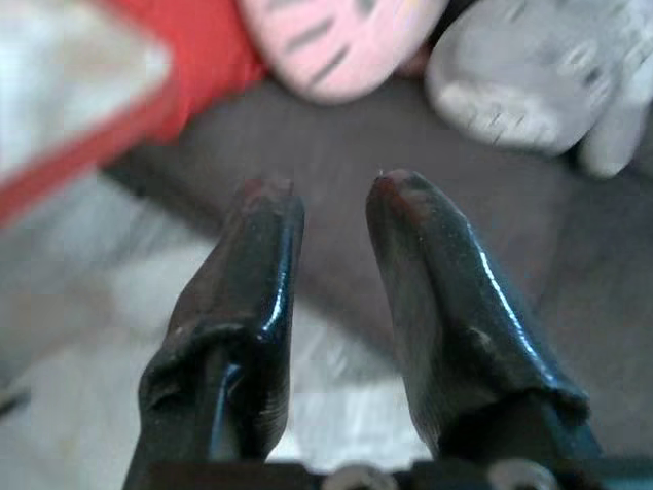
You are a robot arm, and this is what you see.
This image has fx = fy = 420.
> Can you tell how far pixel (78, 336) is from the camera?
~0.807 m
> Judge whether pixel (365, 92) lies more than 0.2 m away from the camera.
yes
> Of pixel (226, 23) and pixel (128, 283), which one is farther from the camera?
pixel (128, 283)
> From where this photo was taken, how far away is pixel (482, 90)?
~0.493 m
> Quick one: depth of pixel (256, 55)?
~0.465 m
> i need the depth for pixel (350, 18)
~0.424 m
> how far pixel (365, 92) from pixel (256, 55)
~0.137 m
